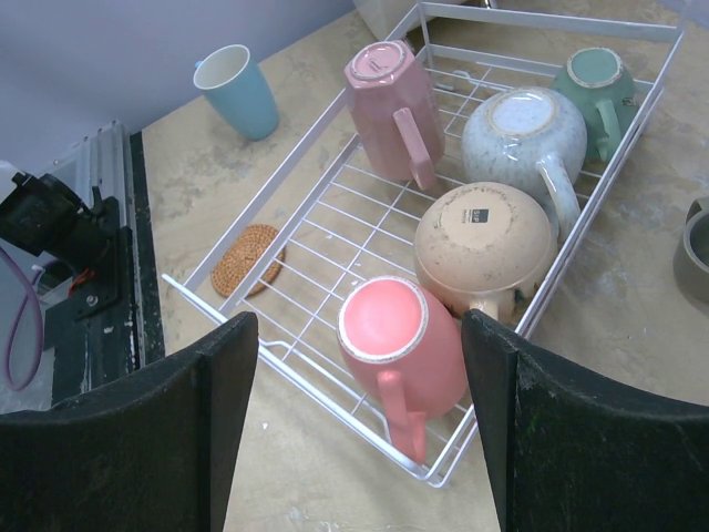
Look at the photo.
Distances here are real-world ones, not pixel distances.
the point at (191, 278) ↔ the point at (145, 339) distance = 7.3 in.
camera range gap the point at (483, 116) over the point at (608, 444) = 10.9 in.
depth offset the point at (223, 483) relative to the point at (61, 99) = -23.2 in.
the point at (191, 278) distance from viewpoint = 15.1 in.
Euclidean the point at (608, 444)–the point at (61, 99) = 34.8 in.
